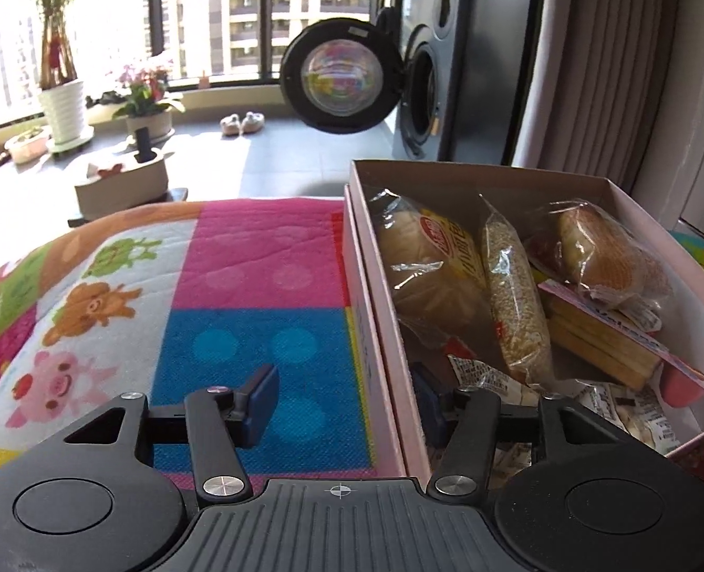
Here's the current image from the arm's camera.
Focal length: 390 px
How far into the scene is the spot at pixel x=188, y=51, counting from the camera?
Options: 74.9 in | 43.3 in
74.9 in
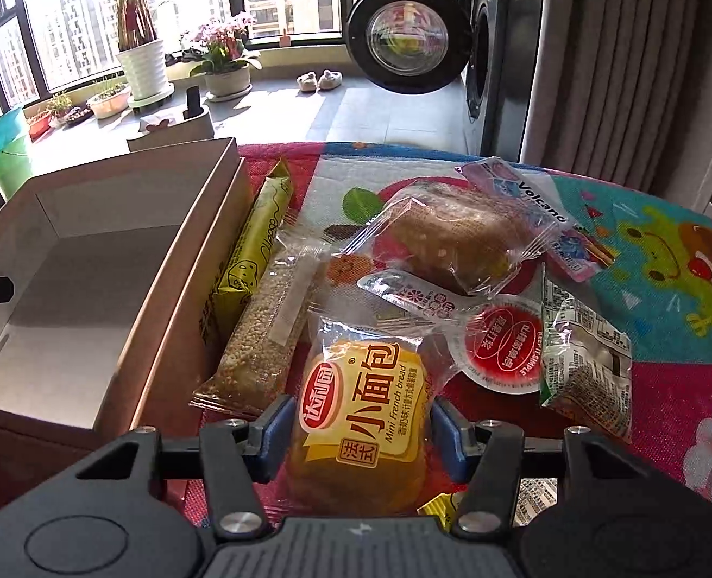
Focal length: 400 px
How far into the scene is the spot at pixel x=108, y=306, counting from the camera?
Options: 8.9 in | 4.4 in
8.9 in
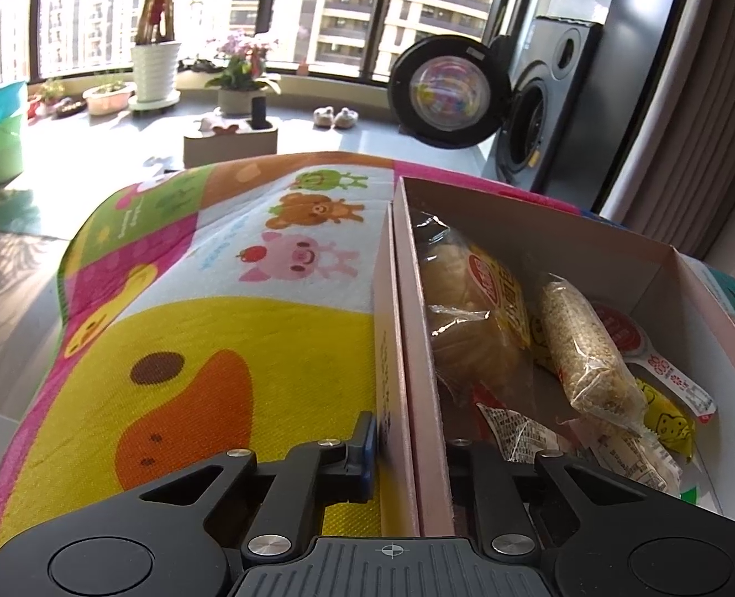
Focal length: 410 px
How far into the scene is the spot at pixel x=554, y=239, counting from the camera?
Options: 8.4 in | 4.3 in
8.4 in
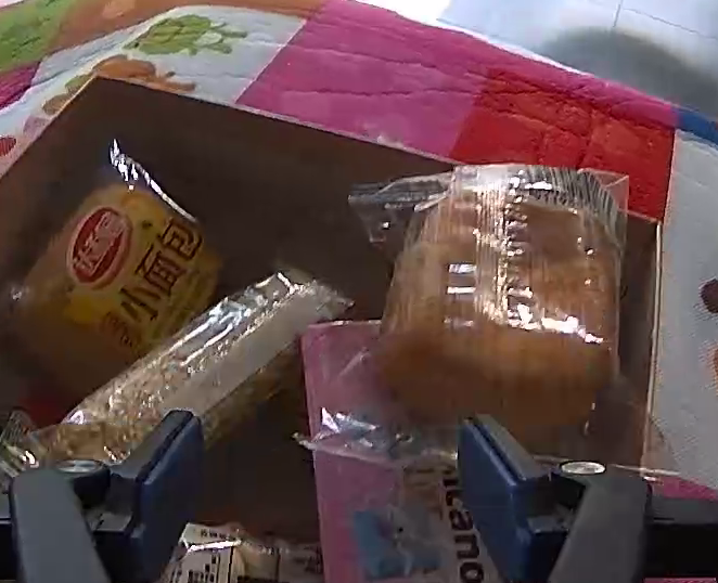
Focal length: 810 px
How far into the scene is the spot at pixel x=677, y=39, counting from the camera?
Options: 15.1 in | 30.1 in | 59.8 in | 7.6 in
59.8 in
